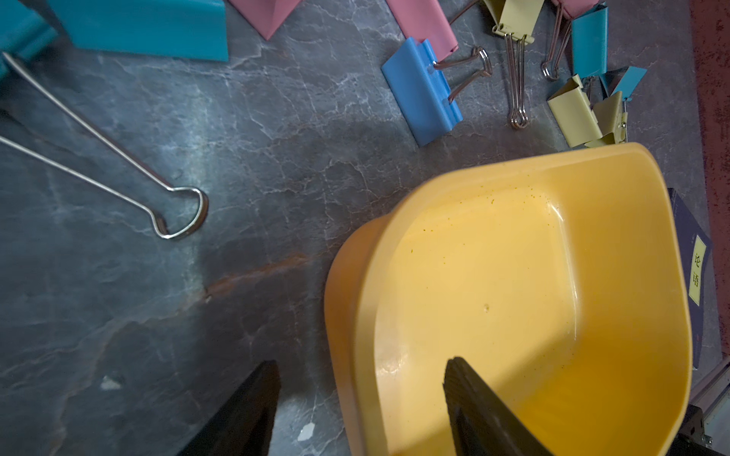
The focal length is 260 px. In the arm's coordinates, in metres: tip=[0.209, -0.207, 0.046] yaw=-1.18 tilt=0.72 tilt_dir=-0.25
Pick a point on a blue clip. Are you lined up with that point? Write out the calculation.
Blue clip: pixel (414, 76)
Going straight down, the gripper lands at: (328, 339)
Offset right in the image ≈ 0.042 m
Offset up in the image ≈ 0.130 m
Image right, in the arm's axes = (cos(yaw), sin(yaw)) = (cos(-1.18), sin(-1.18)) = (0.381, -0.925)
Image up, in the arm's axes = (-sin(yaw), cos(yaw)) = (0.925, 0.381)
Move = offset right × image right + offset up × image up = 0.042 × (0.381, -0.925) + 0.130 × (0.925, 0.381) = (0.136, 0.011) m
New position = tip + move = (0.209, -0.207) + (0.136, 0.011) = (0.345, -0.196) m
Length of the move = √(0.136² + 0.011²) = 0.136 m
Lined up (within 0.02 m)? 0.136 ≥ 0.02, so no
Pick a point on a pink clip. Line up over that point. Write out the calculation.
Pink clip: pixel (416, 26)
Going straight down, the gripper lands at: (328, 339)
Offset right in the image ≈ 0.052 m
Offset up in the image ≈ 0.169 m
Image right, in the arm's axes = (cos(yaw), sin(yaw)) = (cos(-1.18), sin(-1.18)) = (0.381, -0.925)
Image up, in the arm's axes = (-sin(yaw), cos(yaw)) = (0.925, 0.381)
Move = offset right × image right + offset up × image up = 0.052 × (0.381, -0.925) + 0.169 × (0.925, 0.381) = (0.176, 0.016) m
New position = tip + move = (0.209, -0.207) + (0.176, 0.016) = (0.385, -0.191) m
Length of the move = √(0.176² + 0.016²) = 0.177 m
Lined up to begin with (within 0.02 m)? 0.177 ≥ 0.02, so no
